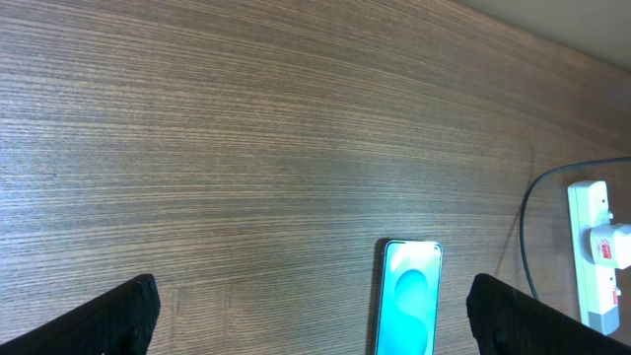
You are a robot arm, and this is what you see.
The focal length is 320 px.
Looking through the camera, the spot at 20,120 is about 19 cm away.
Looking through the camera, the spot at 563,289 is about 43 cm away.
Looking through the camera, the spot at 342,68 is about 29 cm away.
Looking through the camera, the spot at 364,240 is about 29 cm away.
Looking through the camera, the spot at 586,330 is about 6 cm away.
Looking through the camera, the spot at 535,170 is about 41 cm away.
